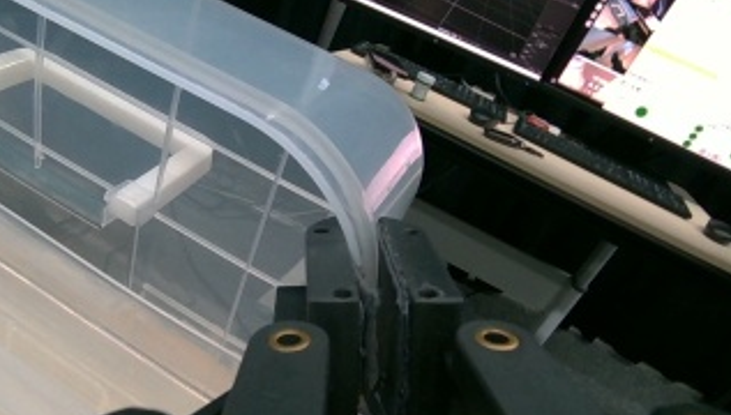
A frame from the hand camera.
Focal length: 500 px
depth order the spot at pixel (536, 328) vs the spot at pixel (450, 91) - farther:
The spot at pixel (536, 328)
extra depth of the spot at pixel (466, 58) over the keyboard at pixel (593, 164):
0.2 metres
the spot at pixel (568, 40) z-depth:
1.4 metres
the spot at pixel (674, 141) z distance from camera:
1.4 metres
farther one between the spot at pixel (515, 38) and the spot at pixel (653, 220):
The spot at pixel (515, 38)
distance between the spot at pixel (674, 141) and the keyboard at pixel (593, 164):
0.3 metres
